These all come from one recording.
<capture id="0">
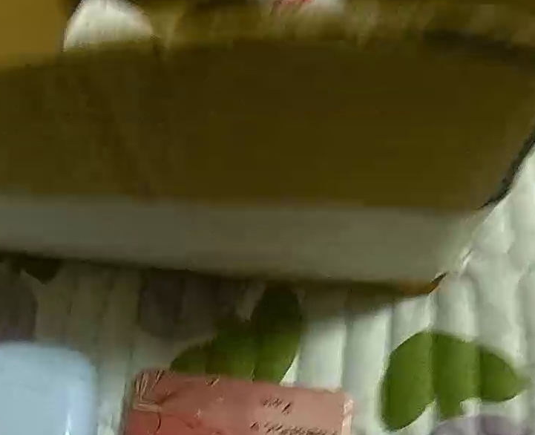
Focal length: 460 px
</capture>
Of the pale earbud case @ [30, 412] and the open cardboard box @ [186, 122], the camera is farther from the pale earbud case.
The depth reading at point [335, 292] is 150 mm.
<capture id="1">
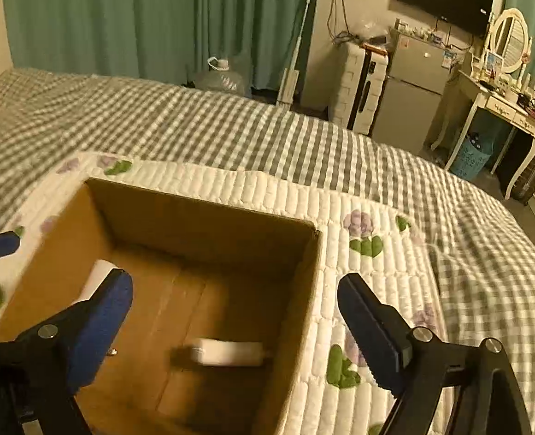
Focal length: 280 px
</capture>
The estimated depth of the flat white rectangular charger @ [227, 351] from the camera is 223 mm.
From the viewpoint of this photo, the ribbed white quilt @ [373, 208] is 375 mm away.
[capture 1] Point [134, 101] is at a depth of 475 mm.
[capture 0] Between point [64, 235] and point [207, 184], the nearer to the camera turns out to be point [207, 184].
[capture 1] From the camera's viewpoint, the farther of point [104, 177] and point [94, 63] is point [94, 63].
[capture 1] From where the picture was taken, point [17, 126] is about 333 mm away.
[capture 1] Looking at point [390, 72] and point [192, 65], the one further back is point [192, 65].
